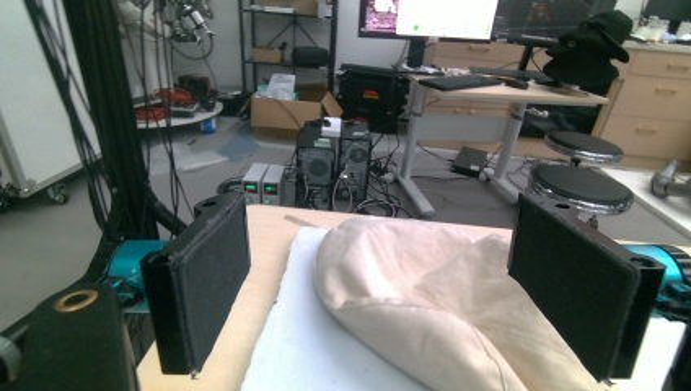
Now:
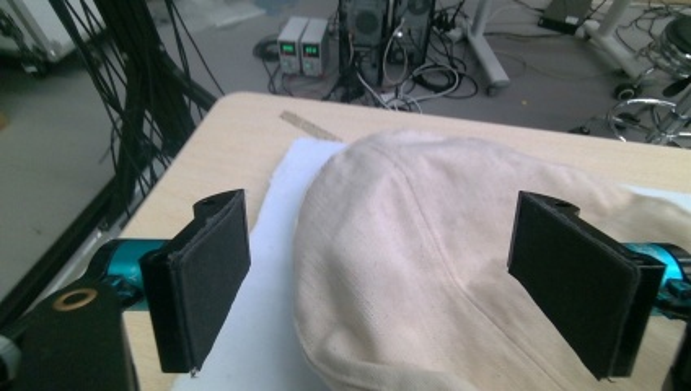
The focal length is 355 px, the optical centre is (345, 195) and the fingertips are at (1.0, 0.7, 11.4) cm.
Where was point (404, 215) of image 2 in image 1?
[376, 251]
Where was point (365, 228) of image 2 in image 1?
[358, 254]
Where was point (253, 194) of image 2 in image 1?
[277, 261]
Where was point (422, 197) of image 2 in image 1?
[384, 243]
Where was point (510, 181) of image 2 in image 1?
[427, 235]
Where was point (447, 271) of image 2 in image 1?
[401, 280]
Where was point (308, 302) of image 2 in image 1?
[332, 290]
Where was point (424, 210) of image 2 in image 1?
[385, 249]
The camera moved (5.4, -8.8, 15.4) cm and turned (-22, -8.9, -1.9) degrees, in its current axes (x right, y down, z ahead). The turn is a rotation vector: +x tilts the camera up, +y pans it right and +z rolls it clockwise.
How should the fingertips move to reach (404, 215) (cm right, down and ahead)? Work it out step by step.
In image 1: (376, 251)
Lens distortion: small
With the camera's turn undone = (376, 251) rotated by (22, 8.9, 1.9) degrees = (435, 114)
Disparity in y = 114 - 215 = -101 px
Pixels from centre = 114 - 195 = -81 px
Depth = (focal length * move down - pixels from centre * move ahead) / disparity = (355 * (-8.8) - (-81) * 15.4) / (-101) = (-3124 - (-1247.4)) / (-101) = -1876.6 / (-101) = 18.6 cm
Right of the camera = (x - centre x) * depth / focal length = (404 - 345) * 18.6 / 355 = 3.1 cm
Down from the camera = (y - centre y) * depth / focal length = (215 - 195) * 18.6 / 355 = 1.0 cm
Offset = (right, down, depth) - fingertips = (3.1, 1.0, 18.6) - (1.0, 0.7, 11.4) = (2.1, 0.3, 7.2) cm
Between the fingers? no
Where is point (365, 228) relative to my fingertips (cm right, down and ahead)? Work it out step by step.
In image 1: (358, 254)
Lens distortion: small
With the camera's turn undone = (358, 254) rotated by (22, 8.9, 1.9) degrees = (415, 117)
Disparity in y = 117 - 228 = -111 px
Pixels from centre = 117 - 195 = -78 px
Depth = (focal length * move down - pixels from centre * move ahead) / disparity = (355 * (-8.8) - (-78) * 15.4) / (-111) = (-3124 - (-1201.2)) / (-111) = -1922.8 / (-111) = 17.3 cm
Right of the camera = (x - centre x) * depth / focal length = (365 - 345) * 17.3 / 355 = 1.0 cm
Down from the camera = (y - centre y) * depth / focal length = (228 - 195) * 17.3 / 355 = 1.6 cm
Offset = (right, down, depth) - fingertips = (1.0, 1.6, 17.3) - (1.0, 0.7, 11.4) = (0.0, 0.9, 5.9) cm
Between the fingers? no
